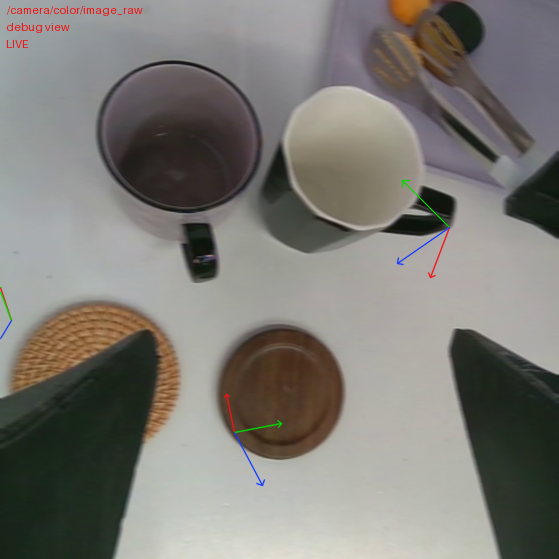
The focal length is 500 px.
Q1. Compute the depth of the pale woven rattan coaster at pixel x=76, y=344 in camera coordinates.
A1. It's about 12.6 inches away.

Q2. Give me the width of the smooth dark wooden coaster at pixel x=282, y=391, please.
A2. Approximately 3.5 inches.

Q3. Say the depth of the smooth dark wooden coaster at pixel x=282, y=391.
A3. That's 13.8 inches.

